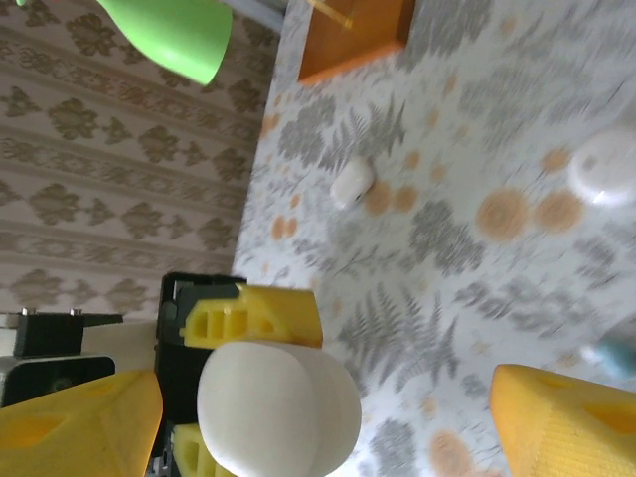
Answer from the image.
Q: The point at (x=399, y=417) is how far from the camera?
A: It's about 34.6 cm away.
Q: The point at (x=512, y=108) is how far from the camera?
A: It's about 30.7 cm away.
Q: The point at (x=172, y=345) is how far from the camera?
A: It's about 18.2 cm away.
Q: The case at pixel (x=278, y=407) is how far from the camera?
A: It's about 11.1 cm away.
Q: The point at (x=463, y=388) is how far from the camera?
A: It's about 30.1 cm away.
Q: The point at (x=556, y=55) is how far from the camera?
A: It's about 28.5 cm away.
